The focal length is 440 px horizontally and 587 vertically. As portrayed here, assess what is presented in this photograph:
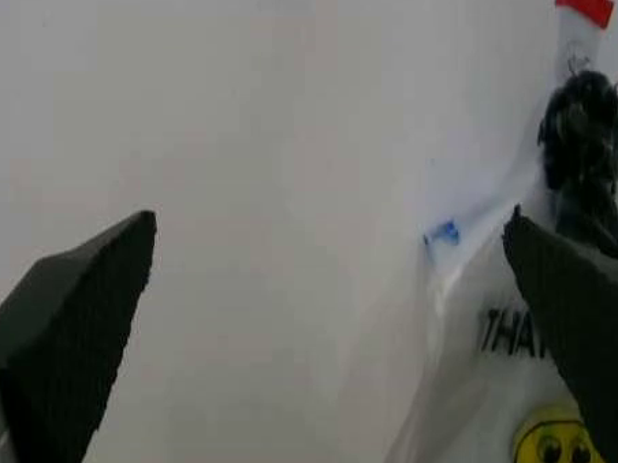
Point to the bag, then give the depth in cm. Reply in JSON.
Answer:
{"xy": [528, 443], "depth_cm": 40.6}

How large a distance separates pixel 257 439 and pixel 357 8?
309 millimetres

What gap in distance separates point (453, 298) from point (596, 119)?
0.185 m

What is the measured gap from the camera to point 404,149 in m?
0.412

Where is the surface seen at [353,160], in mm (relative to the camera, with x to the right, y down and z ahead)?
(40, -48, 405)

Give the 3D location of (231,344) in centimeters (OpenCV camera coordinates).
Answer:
(-7.1, 7.8, 40.3)

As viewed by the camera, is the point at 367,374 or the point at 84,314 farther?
the point at 367,374

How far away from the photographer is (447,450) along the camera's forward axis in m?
0.380

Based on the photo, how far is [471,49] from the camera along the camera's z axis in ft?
1.357

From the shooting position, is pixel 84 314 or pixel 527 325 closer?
pixel 84 314

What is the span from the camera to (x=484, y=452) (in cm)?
39.4

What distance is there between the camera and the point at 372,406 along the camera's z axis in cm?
42.6

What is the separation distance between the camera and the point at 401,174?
41.3cm

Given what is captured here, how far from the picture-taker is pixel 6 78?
1.176 feet

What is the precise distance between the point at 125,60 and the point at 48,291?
327 millimetres

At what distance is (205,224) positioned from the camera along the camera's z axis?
15.40 inches

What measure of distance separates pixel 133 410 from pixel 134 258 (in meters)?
0.330
